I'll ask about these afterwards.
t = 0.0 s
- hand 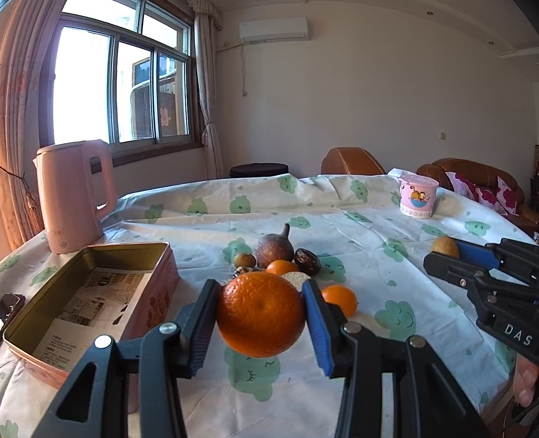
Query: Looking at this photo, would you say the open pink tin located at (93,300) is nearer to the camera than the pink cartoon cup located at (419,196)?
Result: yes
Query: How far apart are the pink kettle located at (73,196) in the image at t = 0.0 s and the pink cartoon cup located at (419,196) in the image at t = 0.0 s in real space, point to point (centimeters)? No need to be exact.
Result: about 71 cm
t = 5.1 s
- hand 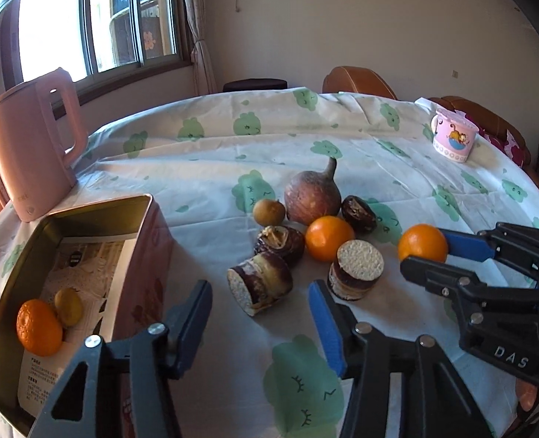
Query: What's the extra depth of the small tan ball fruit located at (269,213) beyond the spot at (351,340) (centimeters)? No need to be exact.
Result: about 11 cm
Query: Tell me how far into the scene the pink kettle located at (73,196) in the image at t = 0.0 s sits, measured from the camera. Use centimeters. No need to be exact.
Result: about 31 cm
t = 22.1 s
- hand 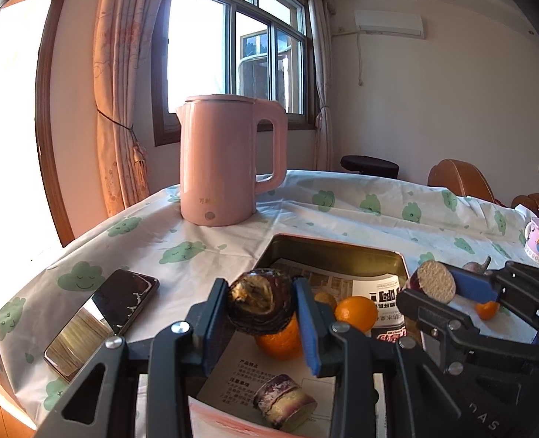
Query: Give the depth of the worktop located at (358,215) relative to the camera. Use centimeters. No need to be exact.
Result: about 39 cm
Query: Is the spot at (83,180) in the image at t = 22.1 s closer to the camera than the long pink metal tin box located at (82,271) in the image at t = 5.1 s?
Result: no
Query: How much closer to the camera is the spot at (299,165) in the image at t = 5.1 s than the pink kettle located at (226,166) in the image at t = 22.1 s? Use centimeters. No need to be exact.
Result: 7 cm
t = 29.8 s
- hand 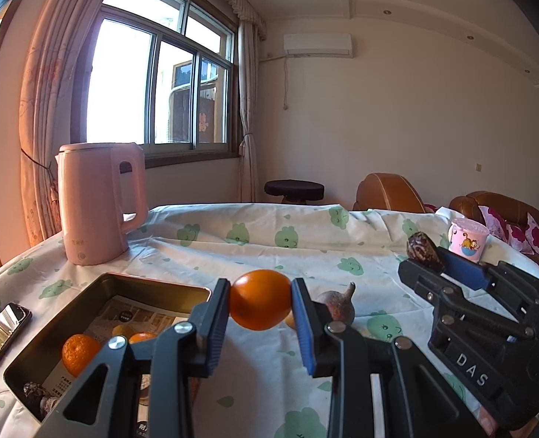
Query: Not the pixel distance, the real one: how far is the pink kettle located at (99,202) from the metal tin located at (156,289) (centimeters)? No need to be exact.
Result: about 22 cm
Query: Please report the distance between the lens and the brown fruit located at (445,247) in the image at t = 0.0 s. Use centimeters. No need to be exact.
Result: about 13 cm
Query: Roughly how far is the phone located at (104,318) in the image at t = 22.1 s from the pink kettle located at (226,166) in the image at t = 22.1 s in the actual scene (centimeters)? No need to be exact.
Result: about 27 cm
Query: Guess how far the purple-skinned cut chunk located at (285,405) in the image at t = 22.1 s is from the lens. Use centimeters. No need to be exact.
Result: about 9 cm
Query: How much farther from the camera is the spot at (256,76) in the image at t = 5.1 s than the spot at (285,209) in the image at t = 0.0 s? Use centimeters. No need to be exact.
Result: 159 cm
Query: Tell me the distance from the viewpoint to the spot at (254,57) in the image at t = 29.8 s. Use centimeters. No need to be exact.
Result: about 204 cm
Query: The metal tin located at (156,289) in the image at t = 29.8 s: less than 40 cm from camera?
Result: yes
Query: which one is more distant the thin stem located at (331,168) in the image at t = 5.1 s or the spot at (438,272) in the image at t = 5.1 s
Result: the thin stem located at (331,168) in the image at t = 5.1 s
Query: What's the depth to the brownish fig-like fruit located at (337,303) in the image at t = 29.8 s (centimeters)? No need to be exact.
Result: about 21 cm
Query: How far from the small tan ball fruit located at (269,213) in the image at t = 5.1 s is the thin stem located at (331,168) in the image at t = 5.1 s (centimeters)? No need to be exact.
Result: about 6 cm
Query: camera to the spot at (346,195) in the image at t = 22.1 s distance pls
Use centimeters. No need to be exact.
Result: about 43 cm
